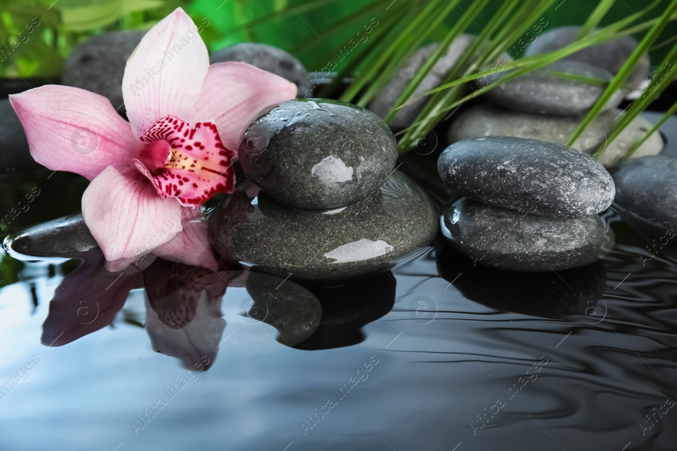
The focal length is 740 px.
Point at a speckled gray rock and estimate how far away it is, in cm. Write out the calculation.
Pixel: (326, 232)
Edges: (210, 238), (435, 226)
Apparent size = √((435 - 210)² + (238 - 226)²) = 225 px
True size ≈ 8.3 cm
Depth = focal length × true size / apparent size = 740 × 8.3 / 225 = 27.3 cm
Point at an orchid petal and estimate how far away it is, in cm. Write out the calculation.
Pixel: (74, 130)
Edges: (9, 99), (134, 156)
Apparent size = √((134 - 9)² + (156 - 99)²) = 137 px
True size ≈ 5.0 cm
Depth = focal length × true size / apparent size = 740 × 5.0 / 137 = 27.0 cm
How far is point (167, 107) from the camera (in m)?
0.28
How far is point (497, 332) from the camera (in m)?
0.24
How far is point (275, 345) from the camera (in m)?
0.24
